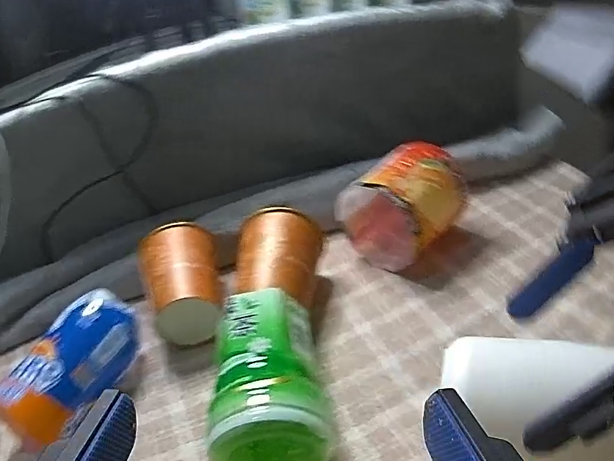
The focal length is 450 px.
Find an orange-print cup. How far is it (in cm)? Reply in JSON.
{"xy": [407, 205], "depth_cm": 33.5}
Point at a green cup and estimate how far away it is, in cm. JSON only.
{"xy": [271, 381], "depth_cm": 22.3}
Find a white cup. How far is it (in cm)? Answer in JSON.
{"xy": [524, 381], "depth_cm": 17.4}
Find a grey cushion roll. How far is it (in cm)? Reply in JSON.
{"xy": [90, 278], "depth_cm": 40.1}
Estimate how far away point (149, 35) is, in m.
0.450
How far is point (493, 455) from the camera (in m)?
0.080
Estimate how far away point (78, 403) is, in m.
0.275
